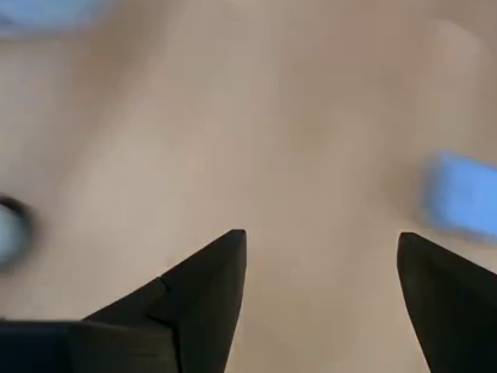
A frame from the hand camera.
1. How much more forward travel do the fingers need to be level with the pale-blue block located at x=477, y=196? Report lengths in centimetres.
Something like 12.7cm.
2. gripper has to go right for the pale-blue block located at x=477, y=196? Return a boolean.
true
